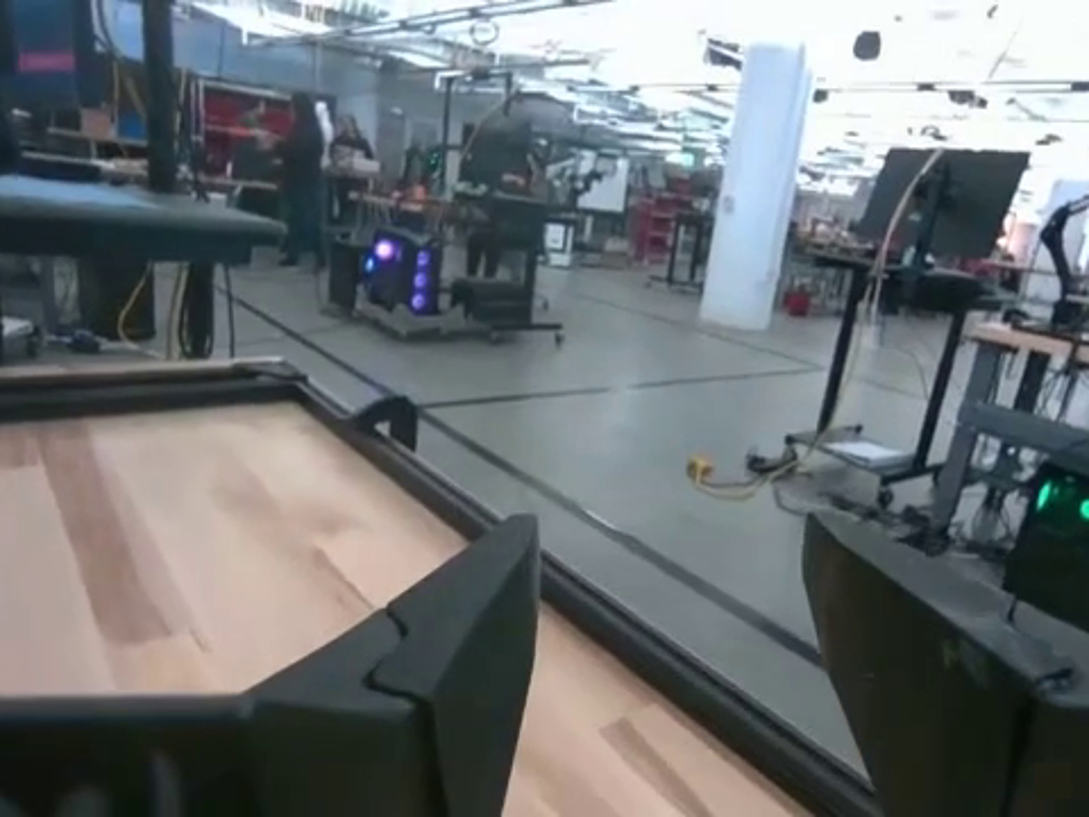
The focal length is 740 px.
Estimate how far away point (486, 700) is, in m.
0.077
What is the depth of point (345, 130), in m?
5.061
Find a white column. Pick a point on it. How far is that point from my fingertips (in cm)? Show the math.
Where the fingertips would meet: pixel (671, 537), depth ≈ 10.9 cm
White column: pixel (754, 182), depth ≈ 535.6 cm
Forward = object depth − fingertip depth = 535.6 − 10.9 = 524.7 cm
Right of the fingertips ≈ 111.3 cm
Down from the fingertips ≈ -168.6 cm
Distance = √(forward² + right² + down²) = √(524.7² + 111.3² + (-168.6)²) = 562.2 cm
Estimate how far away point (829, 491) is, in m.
3.487
